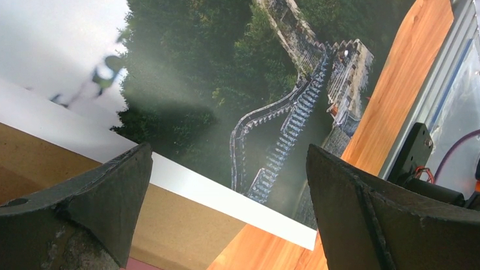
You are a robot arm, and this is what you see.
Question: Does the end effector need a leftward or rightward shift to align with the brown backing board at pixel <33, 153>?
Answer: left

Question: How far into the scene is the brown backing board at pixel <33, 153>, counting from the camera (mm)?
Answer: roughly 120 millimeters

